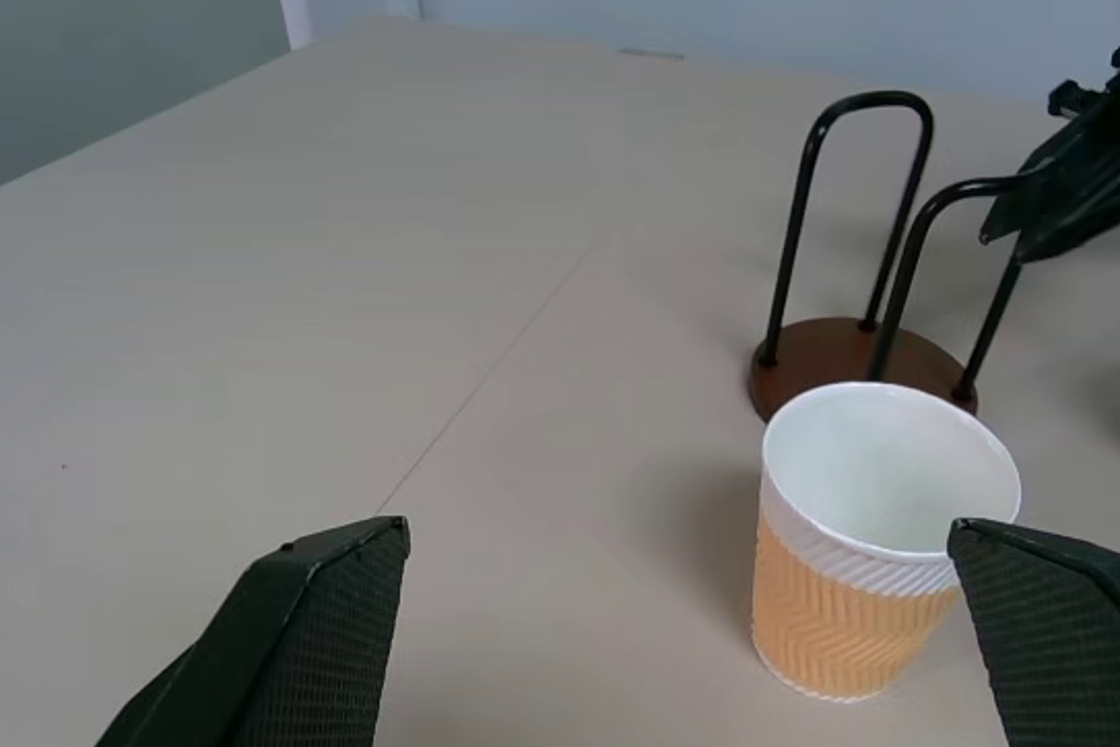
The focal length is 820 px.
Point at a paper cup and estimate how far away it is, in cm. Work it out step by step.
Pixel: (871, 463)
Opposite edges: (760, 653), (942, 400)
Size in the image = √((942 - 760)² + (653 - 400)²) = 312 px
True size ≈ 10.1 cm
Depth = focal length · true size / size in the image = 820 · 10.1 / 312 = 26.5 cm
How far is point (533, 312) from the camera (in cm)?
43.6
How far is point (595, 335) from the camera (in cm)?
42.2
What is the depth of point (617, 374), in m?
0.398
